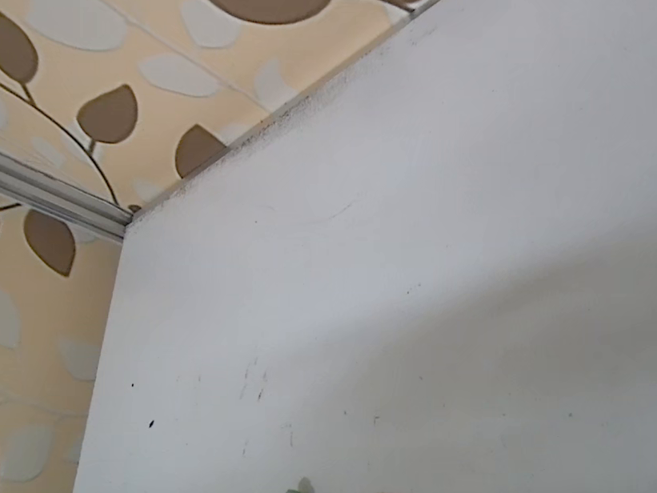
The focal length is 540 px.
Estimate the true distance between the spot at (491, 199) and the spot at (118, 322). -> I get 503 millimeters.
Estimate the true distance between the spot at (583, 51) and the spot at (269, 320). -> I get 301 millimeters.
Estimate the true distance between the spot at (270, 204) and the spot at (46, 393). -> I get 390 millimeters.
